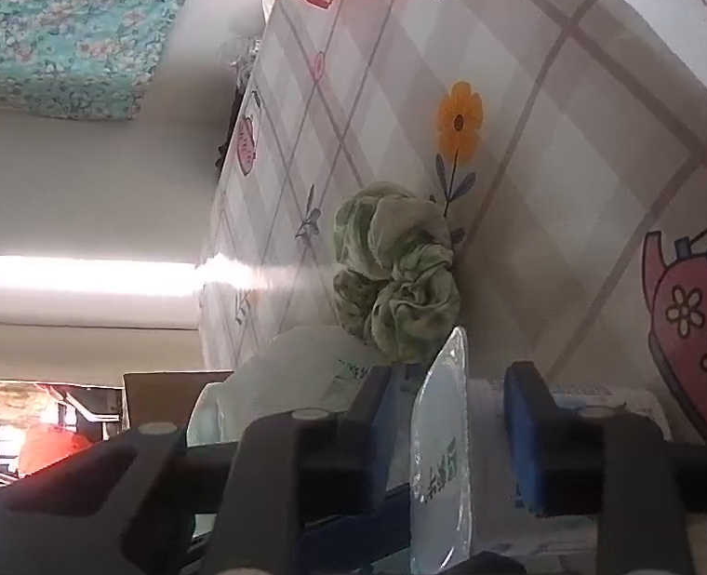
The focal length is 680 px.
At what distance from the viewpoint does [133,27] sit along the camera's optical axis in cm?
181.4

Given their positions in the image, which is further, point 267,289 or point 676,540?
point 267,289

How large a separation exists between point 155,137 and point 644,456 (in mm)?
2172

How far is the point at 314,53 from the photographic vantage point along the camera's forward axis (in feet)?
1.374

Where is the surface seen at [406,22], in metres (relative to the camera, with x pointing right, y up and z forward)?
(0.022, 0.120, 0.300)

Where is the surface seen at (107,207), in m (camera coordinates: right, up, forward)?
(-0.695, 0.209, 1.860)

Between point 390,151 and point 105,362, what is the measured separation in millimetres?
1736

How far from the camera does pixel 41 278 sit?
1.730 m

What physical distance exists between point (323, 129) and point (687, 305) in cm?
28.4

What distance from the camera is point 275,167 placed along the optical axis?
491 mm

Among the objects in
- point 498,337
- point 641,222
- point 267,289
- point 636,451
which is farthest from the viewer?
point 267,289

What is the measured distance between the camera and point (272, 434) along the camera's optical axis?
0.096 m

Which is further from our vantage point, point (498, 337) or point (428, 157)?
point (428, 157)

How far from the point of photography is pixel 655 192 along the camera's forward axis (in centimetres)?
16.6

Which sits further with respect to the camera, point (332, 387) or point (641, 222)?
point (332, 387)

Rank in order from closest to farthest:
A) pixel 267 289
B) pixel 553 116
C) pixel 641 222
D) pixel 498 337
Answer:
pixel 641 222
pixel 553 116
pixel 498 337
pixel 267 289

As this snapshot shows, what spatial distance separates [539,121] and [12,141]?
2038 mm

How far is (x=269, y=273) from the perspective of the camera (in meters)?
0.508

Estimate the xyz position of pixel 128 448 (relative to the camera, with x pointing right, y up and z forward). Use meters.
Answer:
(-0.031, -0.022, 0.090)

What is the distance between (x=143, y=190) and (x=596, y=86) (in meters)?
1.893

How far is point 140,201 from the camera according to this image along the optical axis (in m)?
1.911

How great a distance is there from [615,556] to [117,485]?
60 millimetres

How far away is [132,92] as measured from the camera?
1.977m
